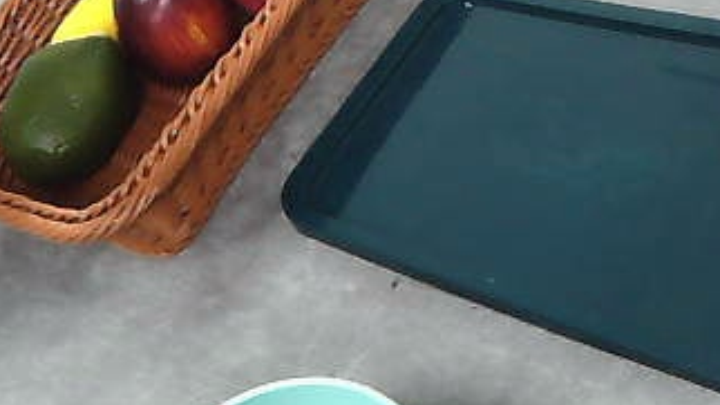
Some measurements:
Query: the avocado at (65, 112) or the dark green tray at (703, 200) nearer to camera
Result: The dark green tray sits closer.
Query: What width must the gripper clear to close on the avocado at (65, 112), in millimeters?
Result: 74 millimeters or so.
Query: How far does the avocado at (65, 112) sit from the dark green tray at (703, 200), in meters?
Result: Looks like 0.309 meters.
